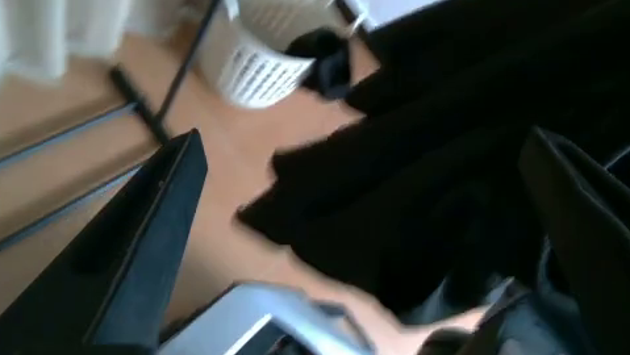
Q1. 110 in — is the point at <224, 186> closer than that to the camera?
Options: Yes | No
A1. Yes

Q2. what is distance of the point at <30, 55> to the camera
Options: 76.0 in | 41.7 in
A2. 41.7 in

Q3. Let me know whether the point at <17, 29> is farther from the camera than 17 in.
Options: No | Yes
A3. Yes

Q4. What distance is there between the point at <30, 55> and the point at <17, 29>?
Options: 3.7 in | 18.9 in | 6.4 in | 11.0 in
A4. 3.7 in

